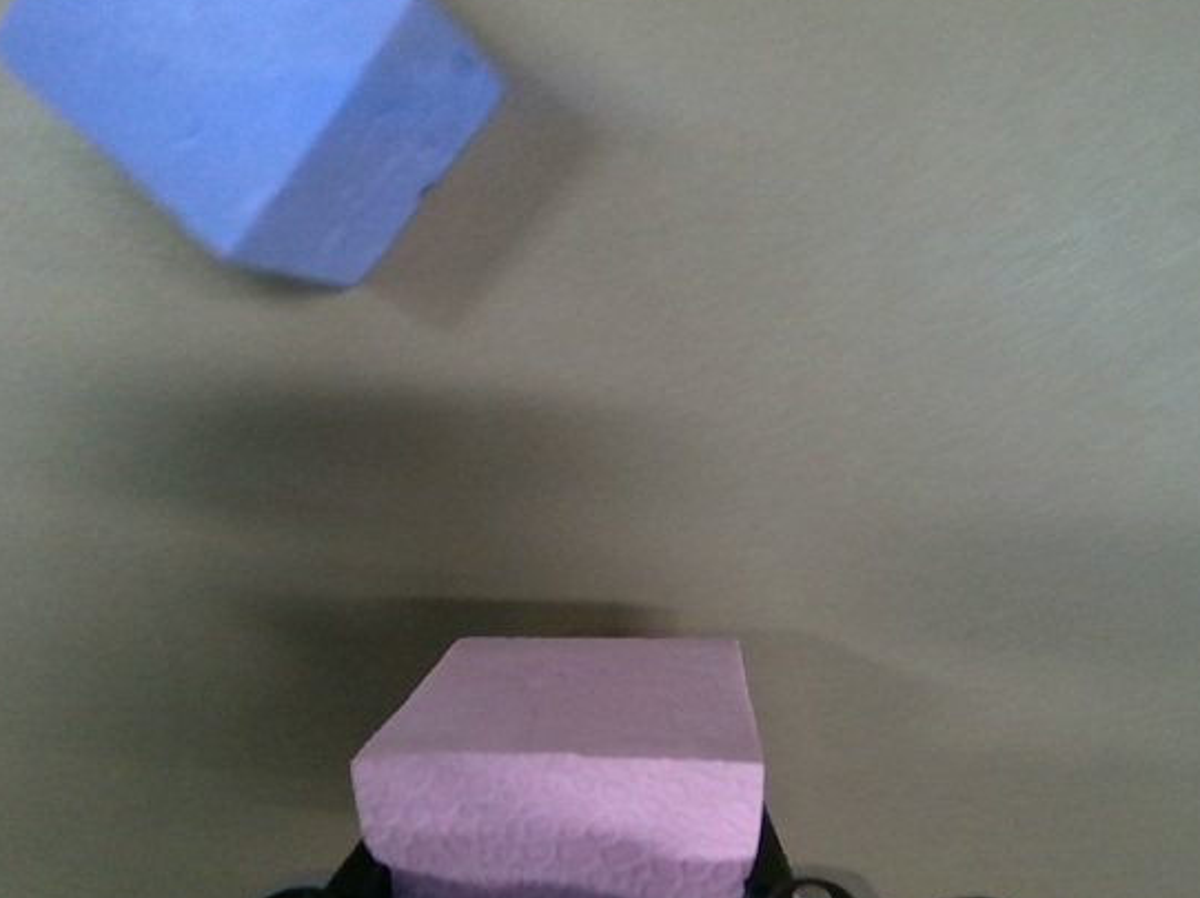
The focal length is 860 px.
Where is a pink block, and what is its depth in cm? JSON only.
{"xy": [557, 797], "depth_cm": 11.8}
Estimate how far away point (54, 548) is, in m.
0.239
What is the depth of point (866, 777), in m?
0.220
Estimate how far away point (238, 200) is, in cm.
14.5
